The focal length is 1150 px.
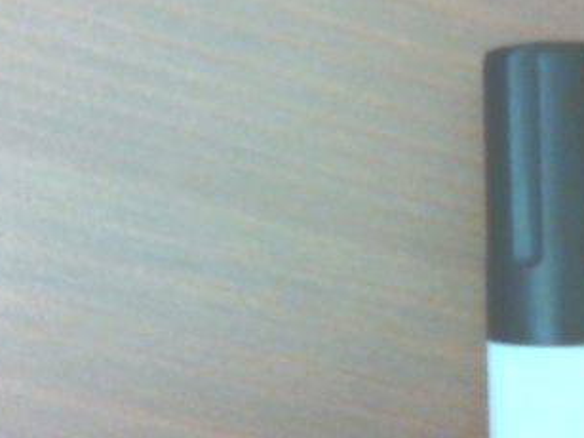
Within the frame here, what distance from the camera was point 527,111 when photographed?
137 millimetres

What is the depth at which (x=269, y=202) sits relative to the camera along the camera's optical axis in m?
0.151

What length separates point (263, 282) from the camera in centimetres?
15.2

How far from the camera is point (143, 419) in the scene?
15.3 centimetres

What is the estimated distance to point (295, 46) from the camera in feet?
0.492

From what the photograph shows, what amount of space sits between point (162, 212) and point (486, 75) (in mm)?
45

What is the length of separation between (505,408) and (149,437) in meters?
0.047

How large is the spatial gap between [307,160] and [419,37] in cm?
2.2

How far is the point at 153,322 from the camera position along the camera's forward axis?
0.499 feet

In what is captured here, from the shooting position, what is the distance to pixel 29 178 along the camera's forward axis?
0.493ft

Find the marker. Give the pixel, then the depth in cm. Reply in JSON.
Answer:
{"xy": [552, 387], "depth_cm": 13.7}

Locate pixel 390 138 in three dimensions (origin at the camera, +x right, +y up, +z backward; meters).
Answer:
(0.013, 0.011, -0.151)

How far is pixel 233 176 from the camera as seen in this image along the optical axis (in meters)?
0.151

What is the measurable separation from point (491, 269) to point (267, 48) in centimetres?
4.0

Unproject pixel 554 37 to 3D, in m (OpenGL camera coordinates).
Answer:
(0.034, 0.024, -0.151)
